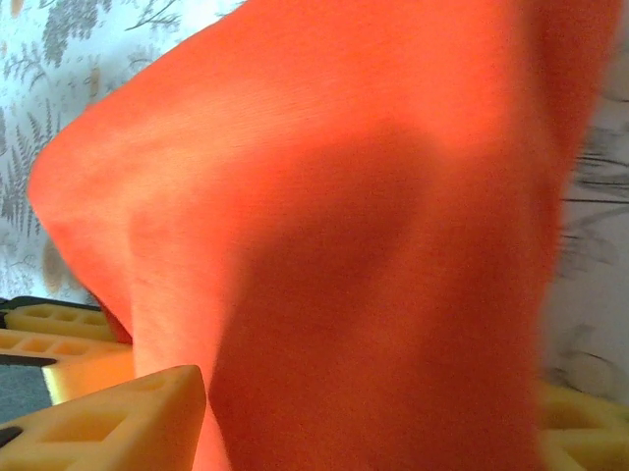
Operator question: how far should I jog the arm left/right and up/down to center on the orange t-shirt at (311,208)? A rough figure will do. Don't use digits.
left by three millimetres; up by thirty-seven millimetres
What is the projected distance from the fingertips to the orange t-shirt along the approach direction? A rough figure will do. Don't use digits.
twenty-one millimetres
